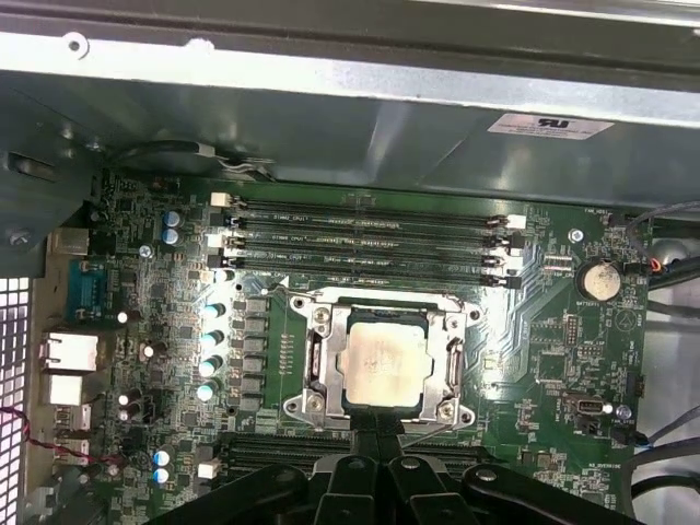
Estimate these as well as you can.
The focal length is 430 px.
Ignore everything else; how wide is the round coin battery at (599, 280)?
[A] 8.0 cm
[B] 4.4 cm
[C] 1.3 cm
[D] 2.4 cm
D
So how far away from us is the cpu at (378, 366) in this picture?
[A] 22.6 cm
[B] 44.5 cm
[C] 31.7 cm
A
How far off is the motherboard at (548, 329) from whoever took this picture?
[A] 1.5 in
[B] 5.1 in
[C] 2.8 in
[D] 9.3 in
D
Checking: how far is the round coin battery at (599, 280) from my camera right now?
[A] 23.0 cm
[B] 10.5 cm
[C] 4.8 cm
A
